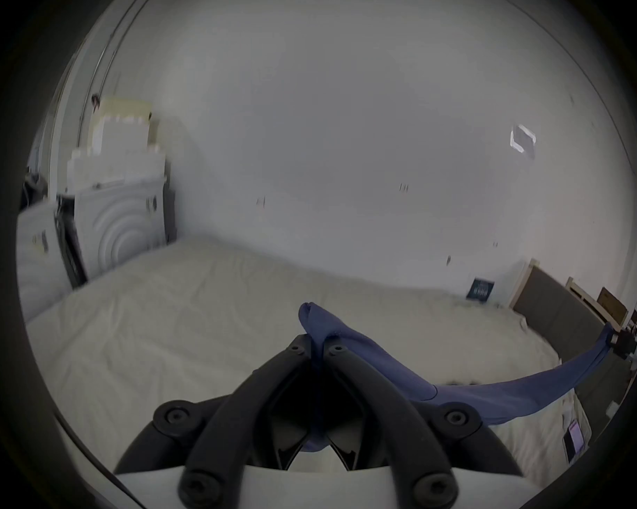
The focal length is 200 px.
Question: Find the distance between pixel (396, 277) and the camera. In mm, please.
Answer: Approx. 965mm

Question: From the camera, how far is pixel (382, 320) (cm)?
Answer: Approx. 64.5cm

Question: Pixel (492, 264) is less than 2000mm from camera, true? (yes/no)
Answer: Yes

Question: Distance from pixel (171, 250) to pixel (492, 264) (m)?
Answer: Approx. 1.713m

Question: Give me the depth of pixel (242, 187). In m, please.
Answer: Approx. 0.912m

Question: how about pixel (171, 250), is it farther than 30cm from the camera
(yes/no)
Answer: Yes

